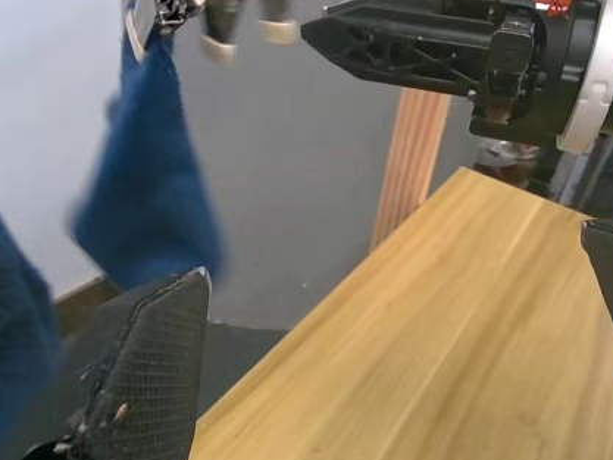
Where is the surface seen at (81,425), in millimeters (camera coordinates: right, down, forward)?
(-24, 21, 63)

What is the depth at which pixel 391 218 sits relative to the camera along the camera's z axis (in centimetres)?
57.0

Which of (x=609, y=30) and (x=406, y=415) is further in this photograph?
(x=406, y=415)

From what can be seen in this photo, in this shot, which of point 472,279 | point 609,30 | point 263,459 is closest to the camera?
point 609,30

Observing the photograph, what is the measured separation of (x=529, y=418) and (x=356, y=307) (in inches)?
5.44

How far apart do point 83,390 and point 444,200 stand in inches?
18.74

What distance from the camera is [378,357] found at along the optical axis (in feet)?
1.248

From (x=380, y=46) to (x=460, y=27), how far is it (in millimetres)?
28

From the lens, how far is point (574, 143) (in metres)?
0.200

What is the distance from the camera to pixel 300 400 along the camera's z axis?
1.157 feet

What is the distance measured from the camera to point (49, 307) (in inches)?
7.49

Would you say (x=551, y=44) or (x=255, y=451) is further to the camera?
(x=255, y=451)

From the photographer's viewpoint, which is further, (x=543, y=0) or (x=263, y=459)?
(x=263, y=459)

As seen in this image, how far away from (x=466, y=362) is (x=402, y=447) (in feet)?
0.269

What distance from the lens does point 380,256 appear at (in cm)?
46.2

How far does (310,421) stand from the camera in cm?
33.9

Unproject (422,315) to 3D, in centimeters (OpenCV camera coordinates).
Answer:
(8.4, 6.1, 41.2)

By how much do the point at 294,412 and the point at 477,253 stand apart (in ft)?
0.689

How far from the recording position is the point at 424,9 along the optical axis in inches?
7.82

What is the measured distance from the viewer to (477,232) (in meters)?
0.485

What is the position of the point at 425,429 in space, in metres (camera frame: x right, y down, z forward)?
(0.071, 0.119, 0.338)

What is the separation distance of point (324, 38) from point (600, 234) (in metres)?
0.138

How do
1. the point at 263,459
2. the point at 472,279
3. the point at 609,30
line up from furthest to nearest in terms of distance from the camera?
the point at 472,279, the point at 263,459, the point at 609,30
